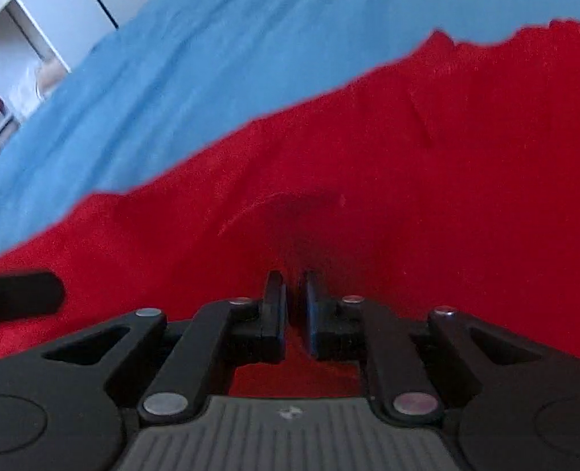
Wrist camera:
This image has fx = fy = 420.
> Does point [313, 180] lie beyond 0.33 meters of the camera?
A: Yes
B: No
B
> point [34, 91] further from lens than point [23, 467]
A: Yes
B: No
A
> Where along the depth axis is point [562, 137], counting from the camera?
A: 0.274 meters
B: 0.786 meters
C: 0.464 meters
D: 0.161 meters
D
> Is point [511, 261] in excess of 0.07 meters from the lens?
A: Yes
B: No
A
